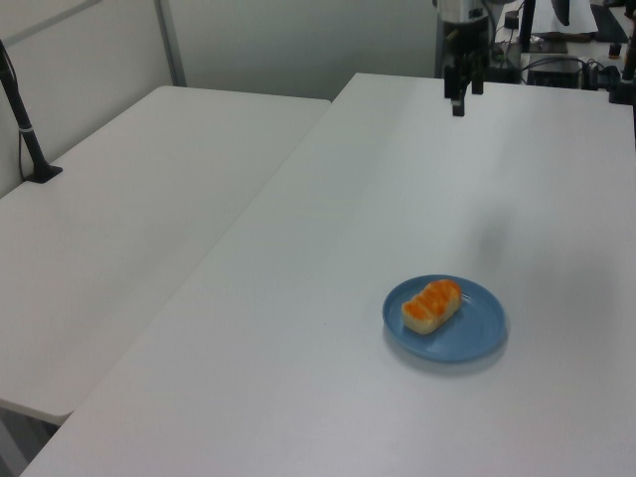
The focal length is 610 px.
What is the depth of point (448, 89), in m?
1.069
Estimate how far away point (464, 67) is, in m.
1.060
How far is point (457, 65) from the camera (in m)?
1.050
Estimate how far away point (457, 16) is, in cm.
100.6
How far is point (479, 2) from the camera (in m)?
0.990
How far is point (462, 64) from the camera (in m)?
1.056
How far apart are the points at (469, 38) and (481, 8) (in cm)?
5.1
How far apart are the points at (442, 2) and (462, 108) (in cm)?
18.9
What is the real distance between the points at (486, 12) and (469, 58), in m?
0.085
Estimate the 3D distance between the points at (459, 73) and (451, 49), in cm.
4.8
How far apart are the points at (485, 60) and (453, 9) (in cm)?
16.9
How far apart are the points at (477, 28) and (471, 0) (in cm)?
5.3
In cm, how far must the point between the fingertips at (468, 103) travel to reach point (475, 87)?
4.5
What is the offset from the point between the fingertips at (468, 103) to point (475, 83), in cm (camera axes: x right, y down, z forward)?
1.7, -4.2, 1.6
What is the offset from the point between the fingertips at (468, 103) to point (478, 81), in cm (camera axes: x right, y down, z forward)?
2.1, -4.4, 1.0
